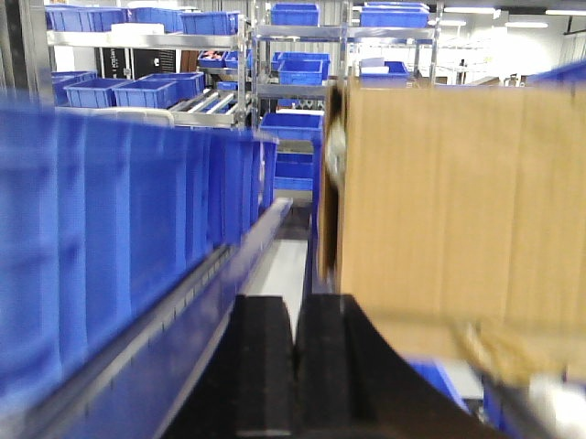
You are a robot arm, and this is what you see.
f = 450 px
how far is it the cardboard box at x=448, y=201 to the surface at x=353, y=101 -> 8.7 cm
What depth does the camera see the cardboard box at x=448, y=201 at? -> 28.7 cm
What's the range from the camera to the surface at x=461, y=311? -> 29.1 cm
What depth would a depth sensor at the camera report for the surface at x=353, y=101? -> 29.1 cm
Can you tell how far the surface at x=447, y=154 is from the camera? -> 28.5 cm
